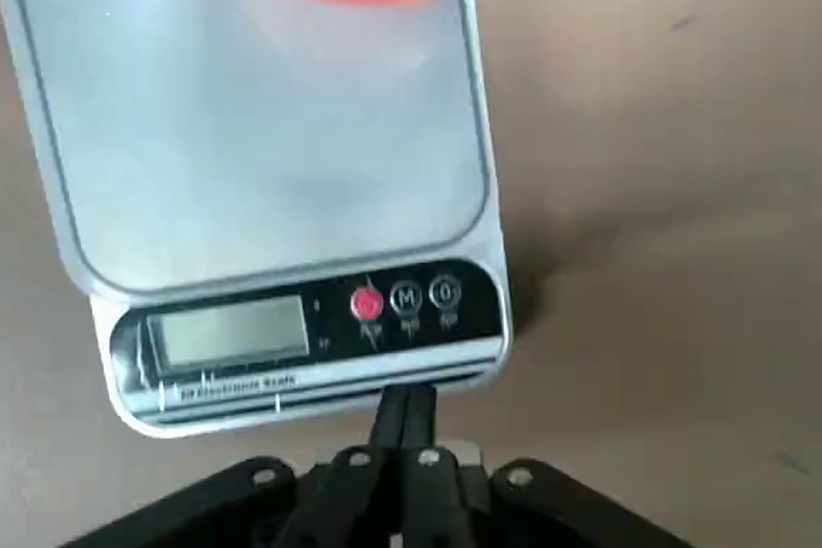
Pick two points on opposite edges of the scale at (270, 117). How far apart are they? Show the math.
Physical size ≈ 14.4 cm
Edges: (38, 168), (488, 114)
Apparent size = √((488 − 38)² + (168 − 114)²) = 453 px
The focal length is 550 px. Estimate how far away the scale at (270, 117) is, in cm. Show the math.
Distance from the camera = focal length × physical size ÷ apparent size = 550 × 14.4 ÷ 453 = 17.5 cm
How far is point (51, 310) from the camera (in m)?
0.21
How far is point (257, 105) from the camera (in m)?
0.18
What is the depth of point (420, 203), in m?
0.18
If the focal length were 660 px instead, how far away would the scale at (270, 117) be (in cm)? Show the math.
Distance from the camera = focal length × physical size ÷ apparent size = 660 × 14.4 ÷ 453 = 21.0 cm
